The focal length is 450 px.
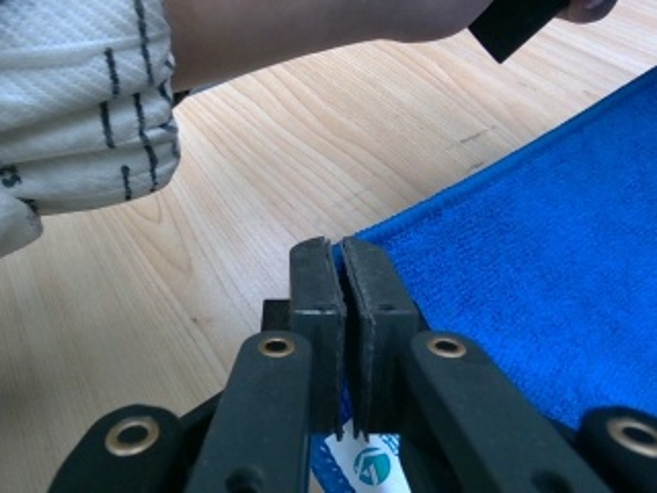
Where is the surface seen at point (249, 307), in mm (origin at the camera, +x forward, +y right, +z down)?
(207, -37, 28)

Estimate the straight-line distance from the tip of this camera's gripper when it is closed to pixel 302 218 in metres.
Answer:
0.132

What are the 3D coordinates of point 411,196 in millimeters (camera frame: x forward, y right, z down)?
(254, 46, -28)

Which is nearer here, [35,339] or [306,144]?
[35,339]

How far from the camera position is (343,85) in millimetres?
323

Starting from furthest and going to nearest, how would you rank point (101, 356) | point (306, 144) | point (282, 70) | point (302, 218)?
point (282, 70)
point (306, 144)
point (302, 218)
point (101, 356)

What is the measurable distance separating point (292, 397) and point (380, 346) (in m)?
0.022

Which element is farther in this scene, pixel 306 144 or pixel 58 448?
pixel 306 144

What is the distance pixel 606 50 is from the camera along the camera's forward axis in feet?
1.163

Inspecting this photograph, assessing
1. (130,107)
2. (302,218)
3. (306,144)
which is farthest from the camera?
(306,144)

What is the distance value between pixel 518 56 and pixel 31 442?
1.272 ft

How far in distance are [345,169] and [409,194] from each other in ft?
0.133

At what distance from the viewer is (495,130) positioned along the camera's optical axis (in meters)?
0.292

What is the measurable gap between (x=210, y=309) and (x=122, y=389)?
5.0cm

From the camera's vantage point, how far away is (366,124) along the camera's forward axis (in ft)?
0.964

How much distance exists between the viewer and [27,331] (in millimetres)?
195

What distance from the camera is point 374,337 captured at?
75 millimetres

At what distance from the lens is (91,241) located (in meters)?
0.229

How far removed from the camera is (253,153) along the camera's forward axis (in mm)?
275

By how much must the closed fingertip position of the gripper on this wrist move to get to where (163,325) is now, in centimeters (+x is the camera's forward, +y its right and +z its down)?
(8.8, -7.6, 3.0)

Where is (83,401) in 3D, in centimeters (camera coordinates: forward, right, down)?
(17.7, -10.2, 6.4)

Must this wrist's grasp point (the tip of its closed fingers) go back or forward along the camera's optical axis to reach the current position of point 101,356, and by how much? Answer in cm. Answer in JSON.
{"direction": "forward", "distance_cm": 7.7}

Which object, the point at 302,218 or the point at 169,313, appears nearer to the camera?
the point at 169,313

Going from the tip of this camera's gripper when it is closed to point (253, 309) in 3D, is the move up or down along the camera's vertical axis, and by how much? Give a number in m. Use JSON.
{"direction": "down", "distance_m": 0.023}

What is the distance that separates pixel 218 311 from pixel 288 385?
153 mm

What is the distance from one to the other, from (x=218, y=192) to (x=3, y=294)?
0.121 meters

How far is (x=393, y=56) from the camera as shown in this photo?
1.137ft
